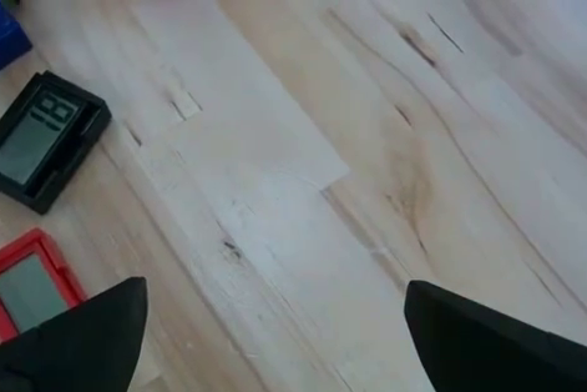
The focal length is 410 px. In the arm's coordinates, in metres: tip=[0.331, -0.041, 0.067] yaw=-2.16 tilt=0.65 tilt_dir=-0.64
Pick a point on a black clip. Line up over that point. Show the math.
Black clip: pixel (39, 140)
Where the gripper would land: (257, 319)
Error right in the picture ≈ -0.104 m
Error up in the picture ≈ 0.081 m
Picture right, in the arm's axes = (cos(yaw), sin(yaw)) = (cos(-2.16), sin(-2.16)) = (-0.556, -0.831)
Picture up, in the arm's axes = (-sin(yaw), cos(yaw)) = (0.831, -0.556)
Move = error right * picture right + error up * picture up = -0.104 * (-0.556, -0.831) + 0.081 * (0.831, -0.556) = (0.125, 0.041) m
Target = tip + move = (0.331, -0.041) + (0.125, 0.041) = (0.456, 0.000) m
Length of the move = sqrt(0.125^2 + 0.041^2) = 0.132 m
Lined up already (within 0.02 m)? 0.132 >= 0.02, so no
